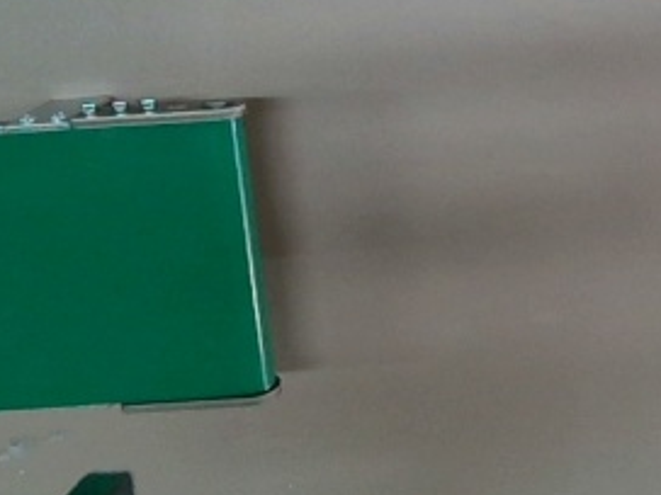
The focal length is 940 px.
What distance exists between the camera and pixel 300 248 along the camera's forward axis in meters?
0.561

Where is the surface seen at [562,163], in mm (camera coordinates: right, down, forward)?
(133, -48, 525)

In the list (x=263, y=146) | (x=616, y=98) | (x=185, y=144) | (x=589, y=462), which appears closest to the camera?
(x=185, y=144)

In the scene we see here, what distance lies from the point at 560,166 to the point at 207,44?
20.8cm

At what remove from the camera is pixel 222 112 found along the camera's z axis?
46.9cm

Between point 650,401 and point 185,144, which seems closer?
point 185,144

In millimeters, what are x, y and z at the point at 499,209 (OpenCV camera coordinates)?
(98, -22, 539)

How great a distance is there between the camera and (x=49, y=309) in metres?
0.513

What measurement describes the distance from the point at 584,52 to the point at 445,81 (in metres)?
0.079

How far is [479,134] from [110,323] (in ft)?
0.724

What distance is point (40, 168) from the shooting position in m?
0.486

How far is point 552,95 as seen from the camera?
0.511 meters

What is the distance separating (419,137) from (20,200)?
208 millimetres

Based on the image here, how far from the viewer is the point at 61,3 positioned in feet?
1.721

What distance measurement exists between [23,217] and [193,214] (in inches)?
3.29

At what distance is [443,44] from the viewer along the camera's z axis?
50.8cm

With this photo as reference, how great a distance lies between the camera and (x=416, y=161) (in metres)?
0.534

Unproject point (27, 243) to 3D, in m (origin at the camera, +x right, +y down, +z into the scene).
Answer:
(-0.149, -0.003, 0.502)

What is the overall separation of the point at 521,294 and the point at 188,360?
19.3 centimetres

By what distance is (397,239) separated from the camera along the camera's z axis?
552 millimetres

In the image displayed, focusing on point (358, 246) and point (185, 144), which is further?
point (358, 246)

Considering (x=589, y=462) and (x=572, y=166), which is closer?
(x=572, y=166)

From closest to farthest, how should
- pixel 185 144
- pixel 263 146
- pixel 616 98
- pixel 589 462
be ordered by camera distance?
1. pixel 185 144
2. pixel 616 98
3. pixel 263 146
4. pixel 589 462
